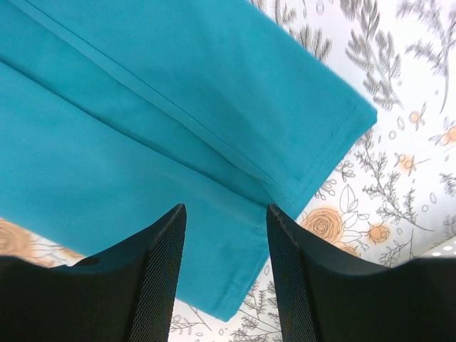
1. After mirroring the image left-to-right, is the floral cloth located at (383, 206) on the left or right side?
Left.
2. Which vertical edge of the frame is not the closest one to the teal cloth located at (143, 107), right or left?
Right.
